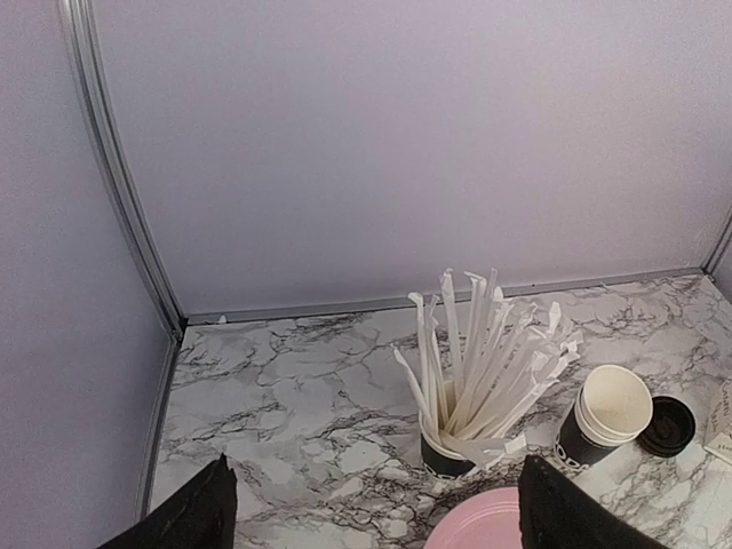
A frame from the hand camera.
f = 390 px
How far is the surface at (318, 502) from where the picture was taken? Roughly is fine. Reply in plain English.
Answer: 38 centimeters.
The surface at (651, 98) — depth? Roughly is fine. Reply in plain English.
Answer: 46 centimeters from the camera.
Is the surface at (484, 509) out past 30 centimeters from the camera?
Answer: Yes.
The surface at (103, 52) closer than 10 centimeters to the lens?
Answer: No.
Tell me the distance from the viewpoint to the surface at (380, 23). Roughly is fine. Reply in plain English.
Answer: The camera is 38 centimeters from the surface at (380, 23).
